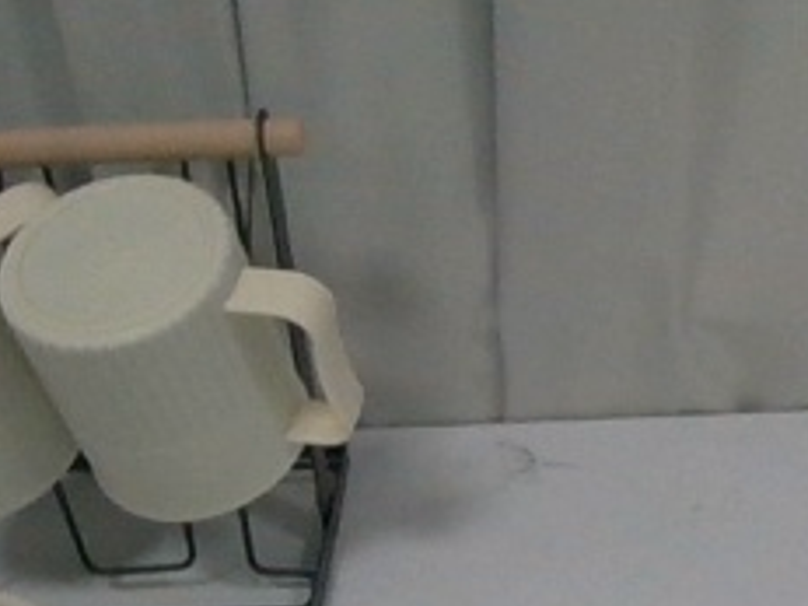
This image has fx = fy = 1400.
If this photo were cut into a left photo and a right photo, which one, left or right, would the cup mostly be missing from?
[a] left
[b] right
[b]

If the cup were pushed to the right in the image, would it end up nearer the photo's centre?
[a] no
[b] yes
[b]

